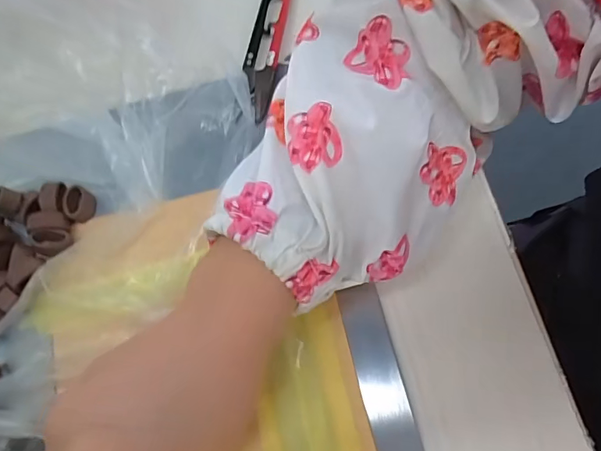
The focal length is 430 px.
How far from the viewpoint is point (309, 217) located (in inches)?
6.76

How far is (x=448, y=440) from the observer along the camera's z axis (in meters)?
0.20

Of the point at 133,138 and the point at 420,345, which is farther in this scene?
the point at 133,138

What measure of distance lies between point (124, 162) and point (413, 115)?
0.574 feet

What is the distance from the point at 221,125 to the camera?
27.7cm

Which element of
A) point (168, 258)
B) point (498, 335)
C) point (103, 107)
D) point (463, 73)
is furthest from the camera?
point (103, 107)

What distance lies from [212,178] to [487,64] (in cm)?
16.2

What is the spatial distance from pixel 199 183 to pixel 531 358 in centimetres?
21.0

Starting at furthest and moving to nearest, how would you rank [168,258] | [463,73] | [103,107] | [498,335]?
[103,107] → [168,258] → [498,335] → [463,73]

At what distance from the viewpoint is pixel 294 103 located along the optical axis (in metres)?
0.20

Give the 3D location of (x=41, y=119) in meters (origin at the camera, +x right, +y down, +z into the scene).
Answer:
(-0.151, -0.061, 0.276)

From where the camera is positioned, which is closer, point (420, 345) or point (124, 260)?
point (420, 345)

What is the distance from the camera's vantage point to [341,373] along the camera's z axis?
0.708 feet

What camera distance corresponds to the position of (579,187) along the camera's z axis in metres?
0.43

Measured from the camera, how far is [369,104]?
0.18 metres

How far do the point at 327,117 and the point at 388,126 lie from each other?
2.5 cm

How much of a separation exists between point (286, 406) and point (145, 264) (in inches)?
4.36

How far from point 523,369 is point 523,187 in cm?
30.7

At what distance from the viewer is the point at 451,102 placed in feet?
0.66

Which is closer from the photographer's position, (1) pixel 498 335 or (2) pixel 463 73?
(2) pixel 463 73

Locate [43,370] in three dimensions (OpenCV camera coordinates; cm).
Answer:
(-13.4, 7.7, 23.2)

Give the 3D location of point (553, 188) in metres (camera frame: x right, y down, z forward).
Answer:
(0.271, -0.040, 0.444)

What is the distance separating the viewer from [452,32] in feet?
0.62
